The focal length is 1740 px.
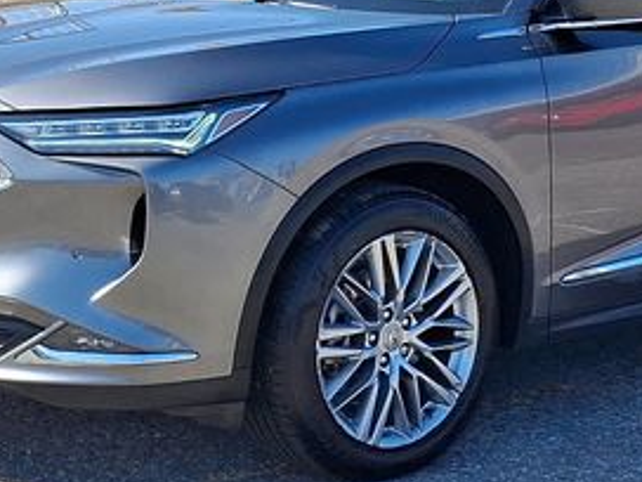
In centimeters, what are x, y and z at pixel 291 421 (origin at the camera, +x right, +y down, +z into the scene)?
(-7, 46, 451)

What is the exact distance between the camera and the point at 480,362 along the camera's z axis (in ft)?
16.0

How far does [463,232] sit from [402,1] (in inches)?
30.7

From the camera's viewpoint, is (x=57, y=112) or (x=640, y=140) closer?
(x=57, y=112)

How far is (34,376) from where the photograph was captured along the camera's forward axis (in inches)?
169

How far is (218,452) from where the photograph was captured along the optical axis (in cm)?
498

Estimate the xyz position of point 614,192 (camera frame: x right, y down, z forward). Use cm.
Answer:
(86, -14, 505)

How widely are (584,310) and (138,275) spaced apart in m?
1.48

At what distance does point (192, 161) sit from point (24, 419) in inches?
53.8

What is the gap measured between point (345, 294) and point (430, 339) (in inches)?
13.1

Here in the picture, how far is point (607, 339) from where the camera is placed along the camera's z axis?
6275 millimetres

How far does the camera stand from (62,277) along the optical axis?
4.26 m

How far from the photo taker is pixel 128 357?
428 cm

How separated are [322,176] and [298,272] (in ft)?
0.83

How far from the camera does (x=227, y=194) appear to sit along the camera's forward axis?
426cm

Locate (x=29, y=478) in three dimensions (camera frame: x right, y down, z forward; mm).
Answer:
(-777, 633, 4776)

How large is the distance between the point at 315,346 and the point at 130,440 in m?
0.84

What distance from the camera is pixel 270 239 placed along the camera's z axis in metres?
4.36

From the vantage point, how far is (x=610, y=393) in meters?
5.59

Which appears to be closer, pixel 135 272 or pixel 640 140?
pixel 135 272
